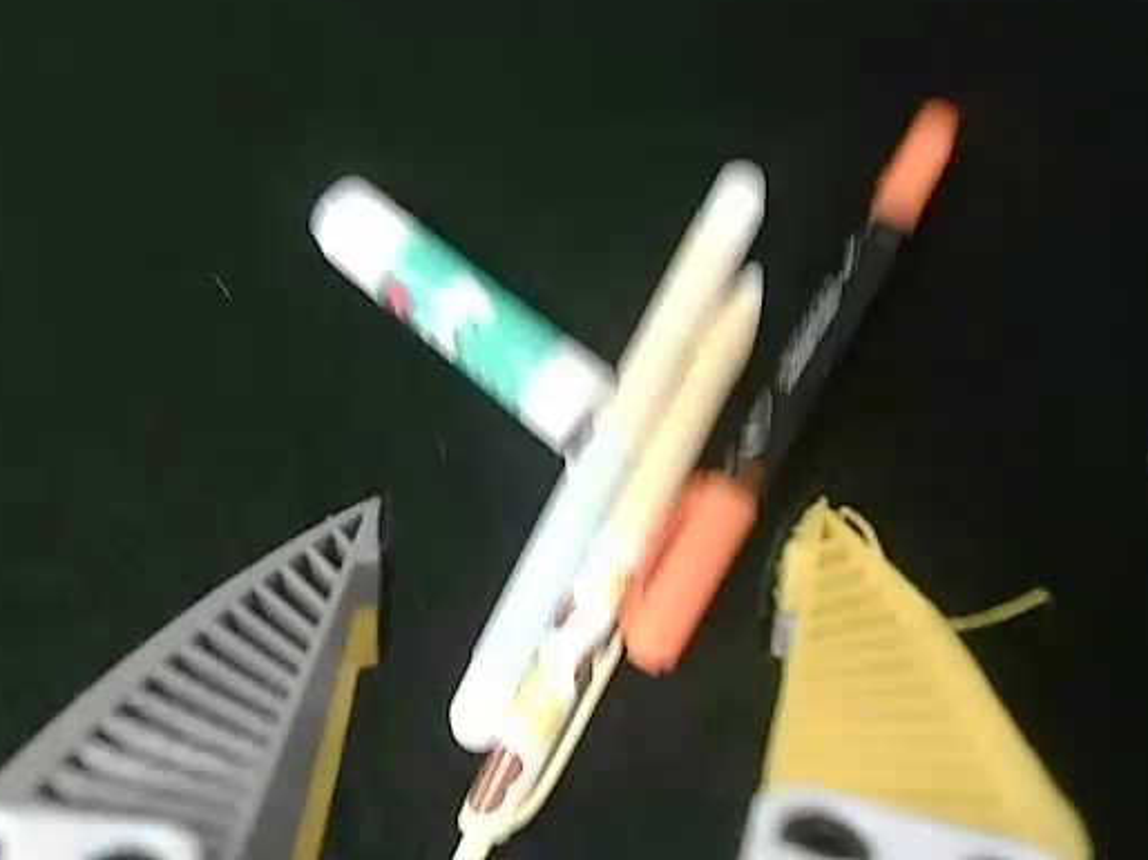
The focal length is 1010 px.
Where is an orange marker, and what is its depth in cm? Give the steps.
Position in the image: (697, 546)
Endpoints: (633, 661), (939, 101)
Apparent size = sqrt((939 - 633)^2 + (661 - 101)^2) = 638 px
Physical size ≈ 14.8 cm
Depth = focal length * physical size / apparent size = 1010 * 14.8 / 638 = 23.4 cm
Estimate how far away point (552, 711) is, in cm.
21.8
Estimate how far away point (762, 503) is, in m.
0.222
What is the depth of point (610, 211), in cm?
25.0
